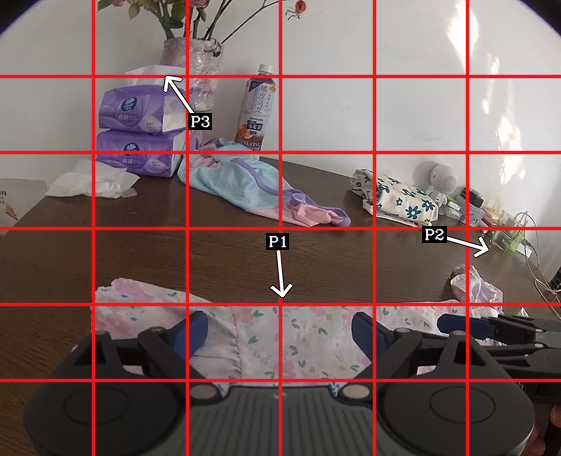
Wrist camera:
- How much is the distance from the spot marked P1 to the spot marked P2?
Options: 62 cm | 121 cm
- 62 cm
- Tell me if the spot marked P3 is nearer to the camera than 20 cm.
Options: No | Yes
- No
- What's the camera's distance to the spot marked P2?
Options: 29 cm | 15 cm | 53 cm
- 53 cm
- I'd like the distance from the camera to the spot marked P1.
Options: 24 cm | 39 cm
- 24 cm
